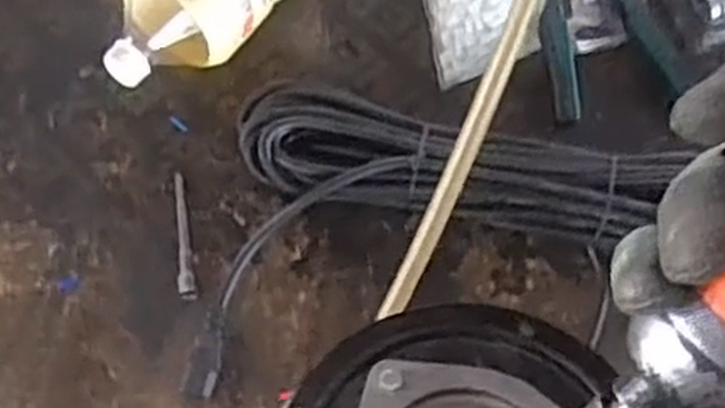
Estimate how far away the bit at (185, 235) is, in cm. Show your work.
Endpoints: (173, 173), (189, 300)
Actual size ≈ 9.0 cm
Size in pixels = √((189 - 173)² + (300 - 173)²) = 128 px
Focal length ≈ 960 px
Depth = focal length · actual size / size in pixels = 960 · 9.0 / 128 = 67.5 cm
